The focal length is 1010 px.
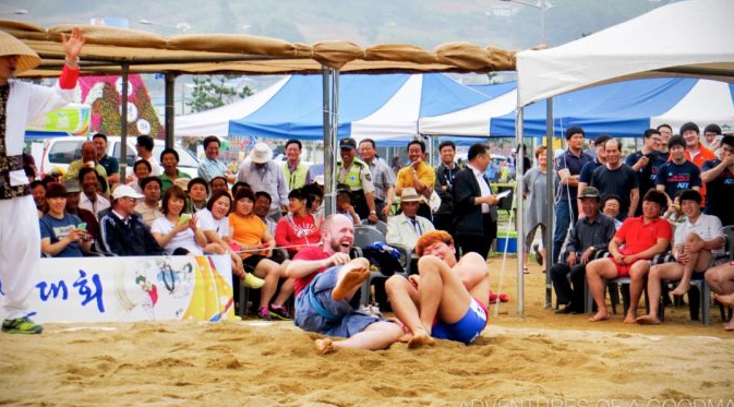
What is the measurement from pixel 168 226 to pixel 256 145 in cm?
197

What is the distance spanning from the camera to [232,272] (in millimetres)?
9469

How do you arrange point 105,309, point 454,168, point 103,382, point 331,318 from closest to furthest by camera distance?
point 103,382 → point 331,318 → point 105,309 → point 454,168

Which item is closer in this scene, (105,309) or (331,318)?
(331,318)

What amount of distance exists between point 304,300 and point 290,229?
3.61 m

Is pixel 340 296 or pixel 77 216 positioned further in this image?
pixel 77 216

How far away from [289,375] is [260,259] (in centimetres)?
418

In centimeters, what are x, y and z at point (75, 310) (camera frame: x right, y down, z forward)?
(-241, 88, 836)

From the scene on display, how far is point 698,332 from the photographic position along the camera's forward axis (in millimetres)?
9033

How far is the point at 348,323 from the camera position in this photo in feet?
21.8

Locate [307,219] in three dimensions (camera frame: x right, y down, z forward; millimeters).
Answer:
(-614, 168, 10360)

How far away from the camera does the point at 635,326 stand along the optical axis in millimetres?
9355

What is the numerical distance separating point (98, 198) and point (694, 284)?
20.0 feet

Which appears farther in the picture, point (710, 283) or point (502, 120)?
point (502, 120)

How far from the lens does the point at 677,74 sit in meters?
10.4

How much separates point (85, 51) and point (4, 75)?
12.3 feet

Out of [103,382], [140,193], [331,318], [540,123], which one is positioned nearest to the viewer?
[103,382]

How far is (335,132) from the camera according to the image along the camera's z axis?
9832 mm

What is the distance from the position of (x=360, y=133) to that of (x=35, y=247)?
11445 mm

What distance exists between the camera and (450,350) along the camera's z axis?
647 cm

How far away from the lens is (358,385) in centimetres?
543

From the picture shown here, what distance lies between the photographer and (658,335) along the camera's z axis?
8.29 m

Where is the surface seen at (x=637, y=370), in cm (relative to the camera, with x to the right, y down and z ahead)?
(165, 102, 617)
